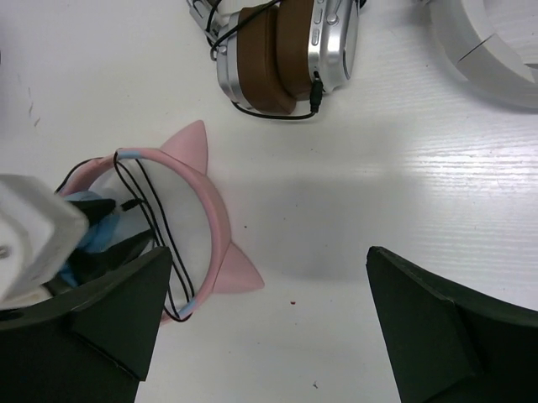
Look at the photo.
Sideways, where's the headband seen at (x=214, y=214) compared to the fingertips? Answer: 0.052 m left
